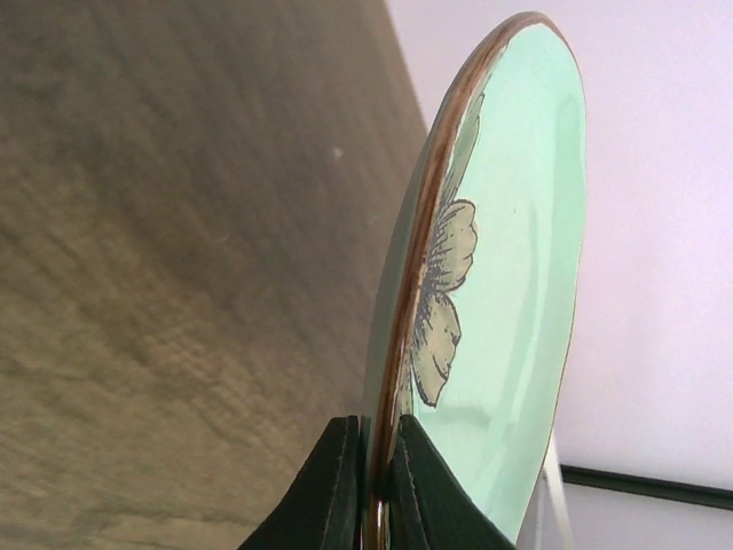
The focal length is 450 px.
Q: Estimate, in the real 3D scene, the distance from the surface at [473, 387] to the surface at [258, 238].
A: I get 5.1 inches.
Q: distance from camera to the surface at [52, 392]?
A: 5.3 inches or so.
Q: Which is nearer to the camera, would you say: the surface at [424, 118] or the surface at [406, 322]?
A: It looks like the surface at [406, 322] is nearer.
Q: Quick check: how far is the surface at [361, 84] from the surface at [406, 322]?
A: 11.4 inches or so.
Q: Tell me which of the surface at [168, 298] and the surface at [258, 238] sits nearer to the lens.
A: The surface at [168, 298].
